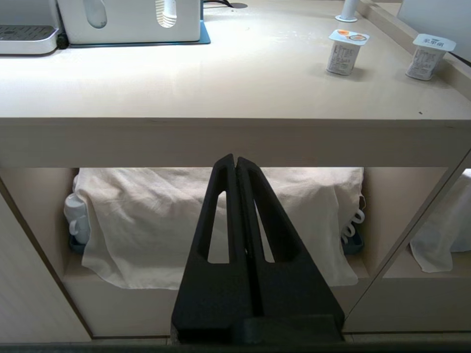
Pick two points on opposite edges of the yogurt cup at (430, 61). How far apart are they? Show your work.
True size ~ 7.6 cm
Edges: (426, 80), (436, 36)
Apparent size = sqrt((436 - 426)**2 + (80 - 36)**2) = 45 px
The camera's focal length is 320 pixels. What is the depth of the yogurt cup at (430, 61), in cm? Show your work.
Distance = focal length * true size / apparent size = 320 * 7.6 / 45 = 54.0 cm
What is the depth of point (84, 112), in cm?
47.2
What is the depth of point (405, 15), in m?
0.755
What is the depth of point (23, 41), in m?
0.606
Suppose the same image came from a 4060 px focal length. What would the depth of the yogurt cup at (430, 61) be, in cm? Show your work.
Distance = focal length * true size / apparent size = 4060 * 7.6 / 45 = 685.7 cm
